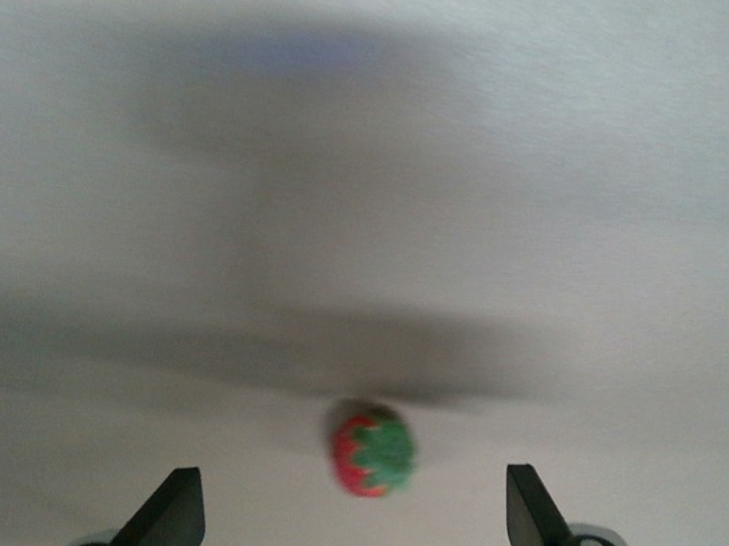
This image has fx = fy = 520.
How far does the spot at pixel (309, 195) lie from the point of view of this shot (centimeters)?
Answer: 17.2
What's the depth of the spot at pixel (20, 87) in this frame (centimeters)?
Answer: 16.2
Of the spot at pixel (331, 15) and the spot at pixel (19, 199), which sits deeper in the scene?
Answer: spot at pixel (19, 199)
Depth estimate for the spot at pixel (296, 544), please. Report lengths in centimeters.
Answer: 23.2
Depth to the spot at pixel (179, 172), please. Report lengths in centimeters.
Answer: 17.0
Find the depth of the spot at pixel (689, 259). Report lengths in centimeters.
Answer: 17.5
